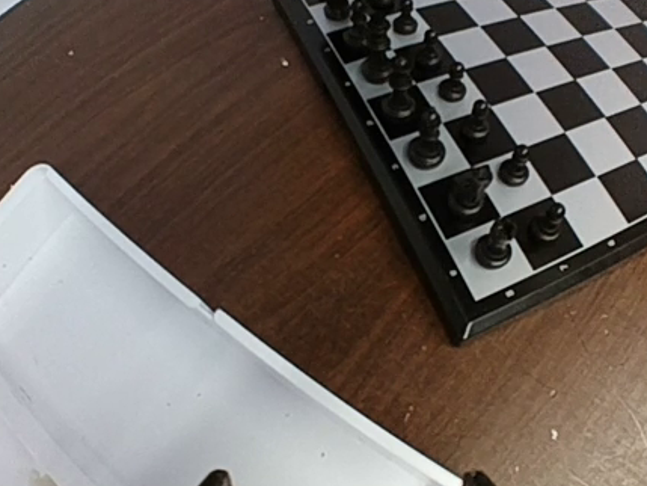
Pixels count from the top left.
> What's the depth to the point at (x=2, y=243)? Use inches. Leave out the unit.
9.5
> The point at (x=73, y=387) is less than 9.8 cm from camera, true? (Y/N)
N
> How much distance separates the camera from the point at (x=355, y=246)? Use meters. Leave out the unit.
0.255
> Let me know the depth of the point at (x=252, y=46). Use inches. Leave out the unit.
12.8
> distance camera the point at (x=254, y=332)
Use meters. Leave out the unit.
0.240
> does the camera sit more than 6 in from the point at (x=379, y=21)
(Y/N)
Y
